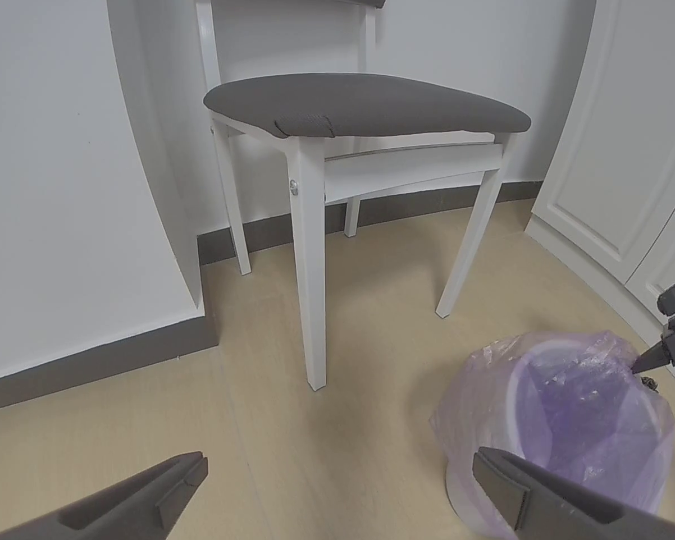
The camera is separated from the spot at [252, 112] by 0.240 m.
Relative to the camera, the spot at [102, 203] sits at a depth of 0.317 m.
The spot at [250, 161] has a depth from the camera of 0.651 m.
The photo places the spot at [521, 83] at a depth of 0.804 m.
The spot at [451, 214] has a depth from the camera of 1.017 m.
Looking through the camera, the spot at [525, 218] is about 1.066 m away.
